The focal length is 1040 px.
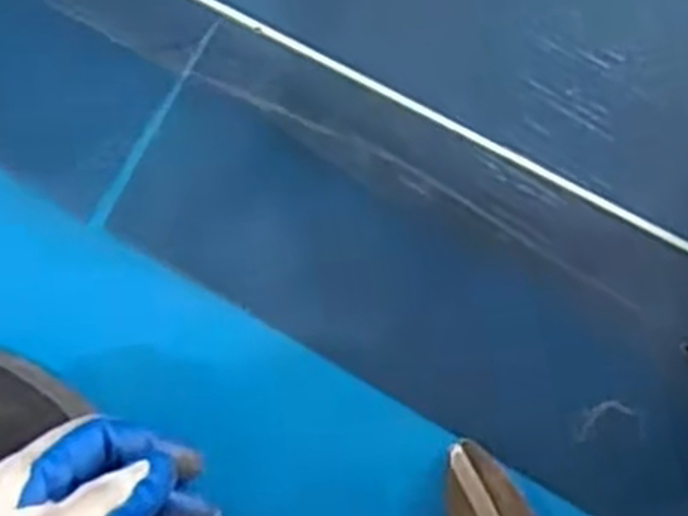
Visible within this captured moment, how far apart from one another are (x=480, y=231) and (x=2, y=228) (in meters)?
0.289

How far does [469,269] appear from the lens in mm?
506

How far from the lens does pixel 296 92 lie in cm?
48.7

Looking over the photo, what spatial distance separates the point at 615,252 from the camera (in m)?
0.482

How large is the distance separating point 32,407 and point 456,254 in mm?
213

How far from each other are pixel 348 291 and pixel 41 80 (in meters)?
0.177

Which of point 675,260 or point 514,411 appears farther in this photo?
point 514,411

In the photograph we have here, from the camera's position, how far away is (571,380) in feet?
1.679

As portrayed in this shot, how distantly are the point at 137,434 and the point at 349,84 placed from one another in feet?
0.590

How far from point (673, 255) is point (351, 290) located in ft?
0.521

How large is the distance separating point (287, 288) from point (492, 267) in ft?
0.342

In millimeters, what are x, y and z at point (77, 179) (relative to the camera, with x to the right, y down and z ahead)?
(-125, -38, 507)

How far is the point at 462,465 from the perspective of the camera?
506 mm

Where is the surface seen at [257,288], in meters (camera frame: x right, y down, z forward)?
(-0.042, 0.015, 0.529)

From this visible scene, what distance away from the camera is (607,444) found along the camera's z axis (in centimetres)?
51.6

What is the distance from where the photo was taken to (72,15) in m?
0.489

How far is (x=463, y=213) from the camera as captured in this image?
19.51 inches

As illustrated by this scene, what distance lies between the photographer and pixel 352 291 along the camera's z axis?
1.716 ft

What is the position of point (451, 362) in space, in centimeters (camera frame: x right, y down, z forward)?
(5.6, 5.2, 52.3)
